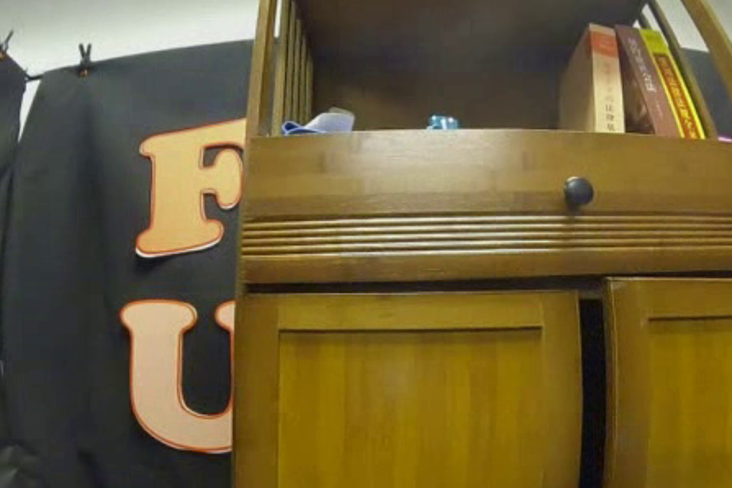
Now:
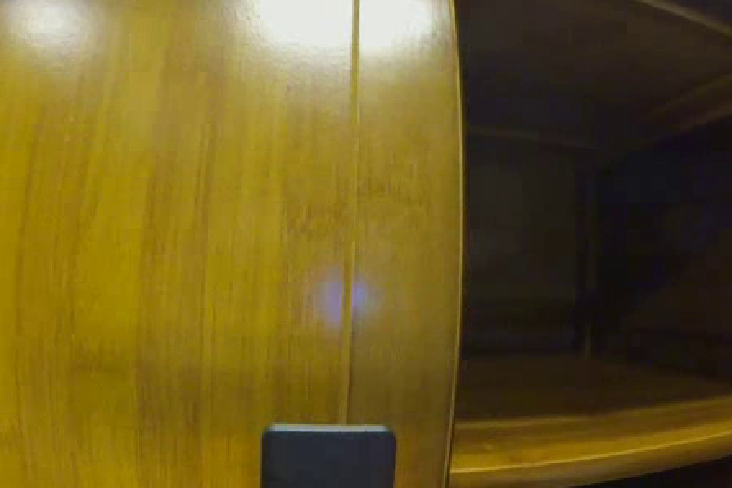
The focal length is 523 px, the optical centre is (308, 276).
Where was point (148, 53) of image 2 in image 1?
[470, 376]
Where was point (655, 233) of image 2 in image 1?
hidden
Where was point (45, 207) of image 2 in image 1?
[434, 440]
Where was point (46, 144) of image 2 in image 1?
[432, 416]
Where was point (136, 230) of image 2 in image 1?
[472, 447]
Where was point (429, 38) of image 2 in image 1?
[575, 358]
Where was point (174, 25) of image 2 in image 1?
[478, 363]
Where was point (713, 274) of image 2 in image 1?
hidden
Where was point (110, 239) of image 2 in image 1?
[462, 451]
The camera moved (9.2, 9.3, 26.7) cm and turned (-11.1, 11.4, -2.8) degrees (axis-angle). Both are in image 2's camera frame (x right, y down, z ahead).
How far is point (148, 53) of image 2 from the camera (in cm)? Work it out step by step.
Same point in image 1: (470, 376)
Lens distortion: too large to triangulate
Depth ≈ 14.4 cm
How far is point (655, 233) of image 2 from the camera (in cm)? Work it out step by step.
Same point in image 1: hidden, so can't triangulate
Depth ≈ 38.5 cm
